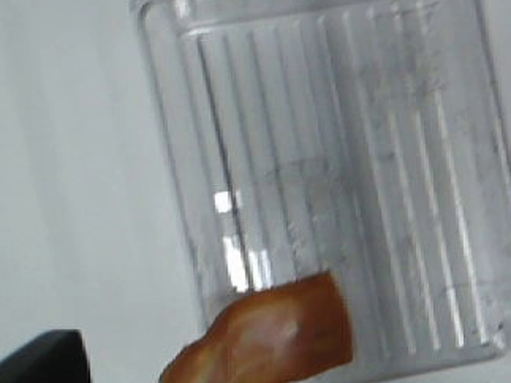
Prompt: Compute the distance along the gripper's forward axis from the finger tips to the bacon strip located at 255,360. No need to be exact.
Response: 18 cm.

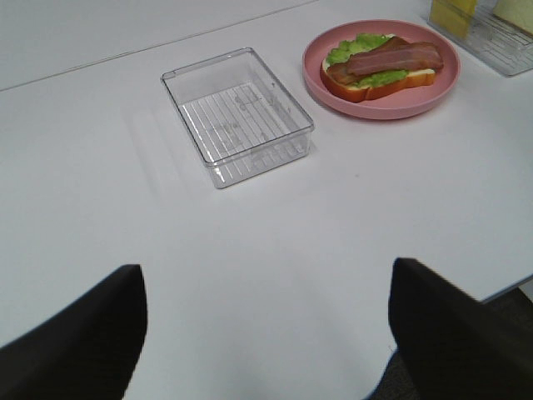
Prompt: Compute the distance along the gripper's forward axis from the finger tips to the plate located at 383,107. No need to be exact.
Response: 40 cm.

